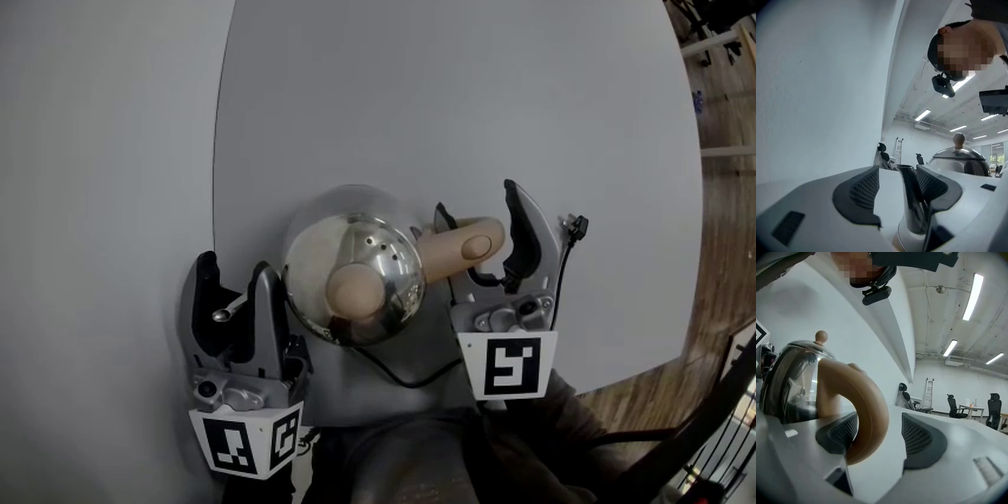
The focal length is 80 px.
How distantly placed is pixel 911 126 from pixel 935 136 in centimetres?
187.8

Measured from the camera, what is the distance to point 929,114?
384.0 cm

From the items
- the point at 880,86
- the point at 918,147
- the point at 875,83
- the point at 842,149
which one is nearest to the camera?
the point at 842,149

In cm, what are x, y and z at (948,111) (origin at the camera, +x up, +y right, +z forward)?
(77.3, 329.5, 308.0)

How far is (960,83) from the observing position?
127.0 cm

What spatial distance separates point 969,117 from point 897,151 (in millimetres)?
4704

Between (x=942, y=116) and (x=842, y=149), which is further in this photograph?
(x=942, y=116)

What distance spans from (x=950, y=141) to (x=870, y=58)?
22.110ft

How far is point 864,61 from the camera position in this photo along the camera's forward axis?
0.122m

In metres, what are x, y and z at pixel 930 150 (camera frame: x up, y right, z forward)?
(-1.561, 3.059, 4.263)

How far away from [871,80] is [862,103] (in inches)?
2.79

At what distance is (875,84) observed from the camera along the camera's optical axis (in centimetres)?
25.5

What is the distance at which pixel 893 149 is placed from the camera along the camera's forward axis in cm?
439.7

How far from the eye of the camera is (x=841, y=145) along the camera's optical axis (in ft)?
0.459

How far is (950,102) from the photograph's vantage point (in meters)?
2.529

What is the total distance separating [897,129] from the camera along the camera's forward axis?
4.862 m

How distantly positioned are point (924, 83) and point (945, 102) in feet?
4.586

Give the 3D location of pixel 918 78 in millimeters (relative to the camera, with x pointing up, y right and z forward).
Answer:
(1561, 1131, 2165)

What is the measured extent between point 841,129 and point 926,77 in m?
2.874

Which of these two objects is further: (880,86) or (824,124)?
(880,86)

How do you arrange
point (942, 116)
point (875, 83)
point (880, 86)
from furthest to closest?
point (942, 116), point (880, 86), point (875, 83)

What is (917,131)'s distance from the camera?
481.3cm

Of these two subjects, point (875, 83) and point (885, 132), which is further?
point (885, 132)
